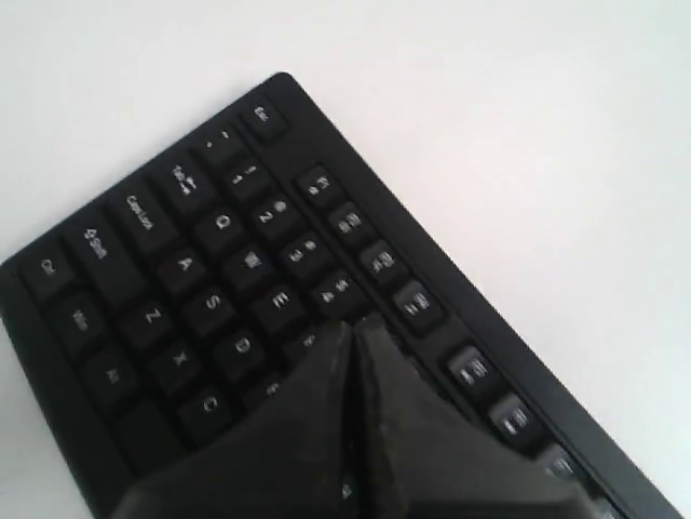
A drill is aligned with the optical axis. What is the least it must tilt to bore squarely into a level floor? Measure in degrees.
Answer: 16
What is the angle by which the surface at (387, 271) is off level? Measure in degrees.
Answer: 3
